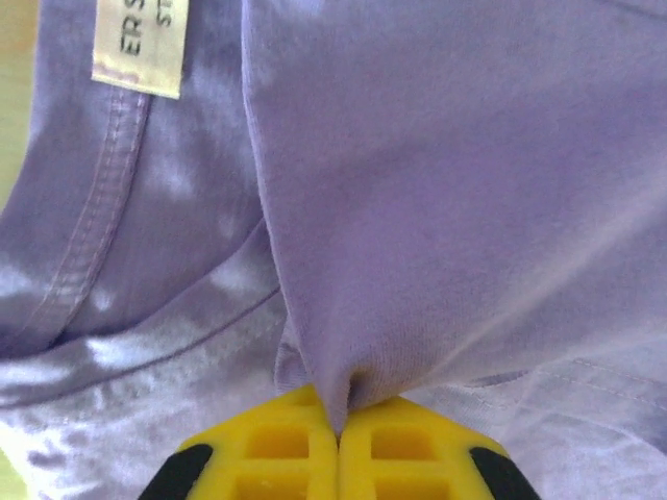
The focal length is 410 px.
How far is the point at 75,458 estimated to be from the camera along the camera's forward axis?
10.1cm

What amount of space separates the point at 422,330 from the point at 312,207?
36 mm

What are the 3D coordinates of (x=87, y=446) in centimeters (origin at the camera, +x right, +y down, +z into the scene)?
(-6.1, 4.9, 10.1)

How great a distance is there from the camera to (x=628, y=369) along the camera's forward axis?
0.415 feet

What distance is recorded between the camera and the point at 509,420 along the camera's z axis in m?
0.12

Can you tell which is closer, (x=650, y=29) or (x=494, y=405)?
(x=650, y=29)

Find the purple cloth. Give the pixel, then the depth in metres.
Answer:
[469,188], 0.093 metres

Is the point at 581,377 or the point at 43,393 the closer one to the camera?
the point at 43,393

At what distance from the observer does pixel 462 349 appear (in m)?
0.10

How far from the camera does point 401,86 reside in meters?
0.09

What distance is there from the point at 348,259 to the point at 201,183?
0.04 m

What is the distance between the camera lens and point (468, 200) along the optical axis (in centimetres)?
9.3

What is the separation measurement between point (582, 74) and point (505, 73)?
19mm

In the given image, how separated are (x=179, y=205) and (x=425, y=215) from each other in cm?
5.4

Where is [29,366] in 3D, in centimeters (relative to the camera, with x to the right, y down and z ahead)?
(-6.7, 2.6, 9.0)

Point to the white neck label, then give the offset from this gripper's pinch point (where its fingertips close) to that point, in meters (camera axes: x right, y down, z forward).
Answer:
(141,42), offset (-0.038, -0.070, -0.016)

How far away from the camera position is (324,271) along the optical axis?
9.0 centimetres

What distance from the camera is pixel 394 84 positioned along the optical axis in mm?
87
